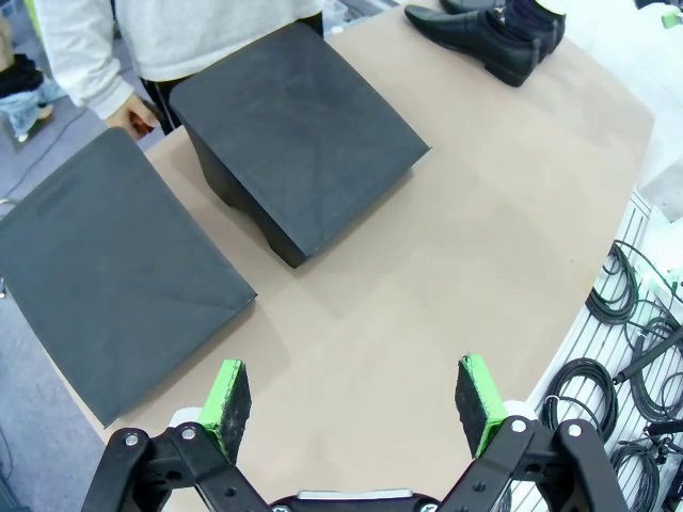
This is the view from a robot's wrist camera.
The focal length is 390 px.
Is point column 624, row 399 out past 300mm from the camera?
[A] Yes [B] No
A
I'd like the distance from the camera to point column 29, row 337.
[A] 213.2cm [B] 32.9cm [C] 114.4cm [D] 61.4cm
C
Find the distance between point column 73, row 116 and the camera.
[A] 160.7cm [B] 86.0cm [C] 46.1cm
A
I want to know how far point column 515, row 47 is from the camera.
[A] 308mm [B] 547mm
B
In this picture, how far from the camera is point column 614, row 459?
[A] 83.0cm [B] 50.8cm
B
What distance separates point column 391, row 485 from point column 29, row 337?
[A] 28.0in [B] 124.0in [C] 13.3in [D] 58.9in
D
